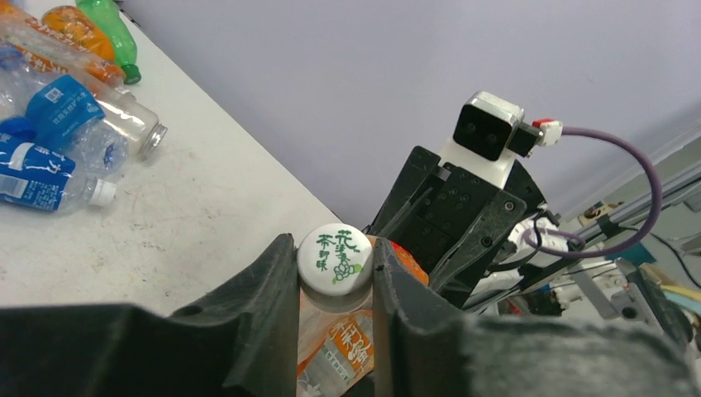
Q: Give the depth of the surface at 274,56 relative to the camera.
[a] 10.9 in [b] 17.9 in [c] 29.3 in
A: [c]
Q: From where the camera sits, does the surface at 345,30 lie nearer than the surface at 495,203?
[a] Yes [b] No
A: [b]
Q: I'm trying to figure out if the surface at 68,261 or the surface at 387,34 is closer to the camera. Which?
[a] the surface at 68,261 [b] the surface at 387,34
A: [a]
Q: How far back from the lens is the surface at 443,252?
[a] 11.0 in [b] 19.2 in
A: [a]
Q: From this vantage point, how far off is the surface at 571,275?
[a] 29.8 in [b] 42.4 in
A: [a]
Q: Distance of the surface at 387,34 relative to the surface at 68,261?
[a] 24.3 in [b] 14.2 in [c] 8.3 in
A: [a]
